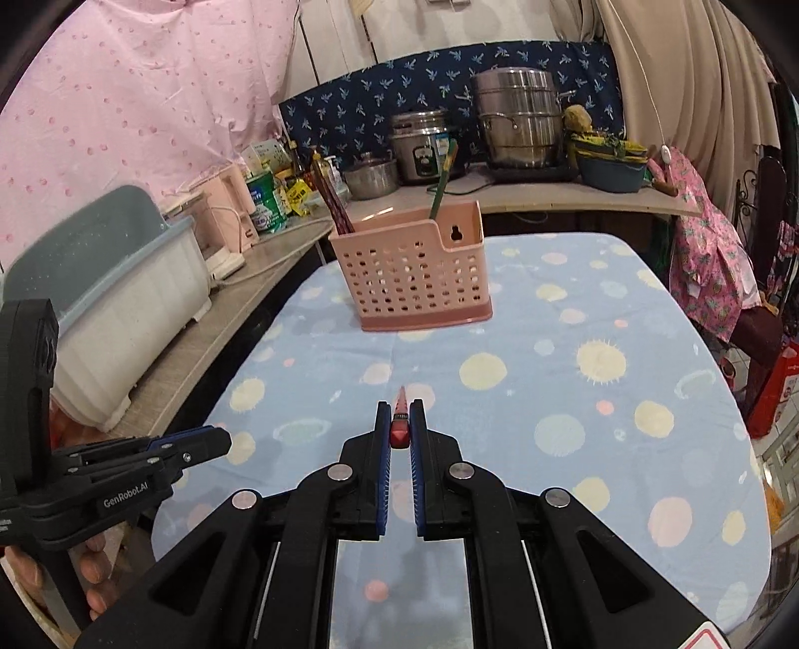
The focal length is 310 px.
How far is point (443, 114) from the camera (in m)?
0.827
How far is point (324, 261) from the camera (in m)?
0.846
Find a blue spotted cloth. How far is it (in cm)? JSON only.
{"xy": [589, 388], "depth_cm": 27.3}
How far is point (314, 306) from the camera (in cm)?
54.2
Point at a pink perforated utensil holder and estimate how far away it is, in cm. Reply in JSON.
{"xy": [414, 271], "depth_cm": 36.8}
